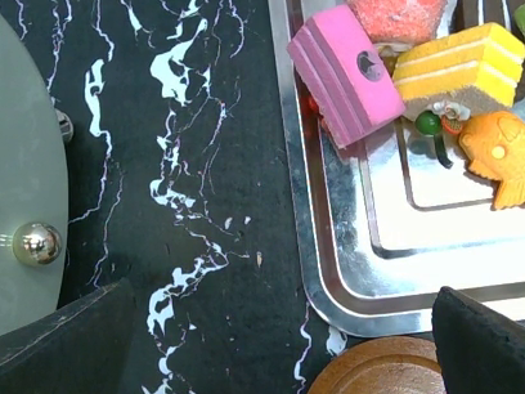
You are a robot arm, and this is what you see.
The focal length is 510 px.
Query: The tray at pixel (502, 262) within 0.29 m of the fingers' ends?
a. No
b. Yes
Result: b
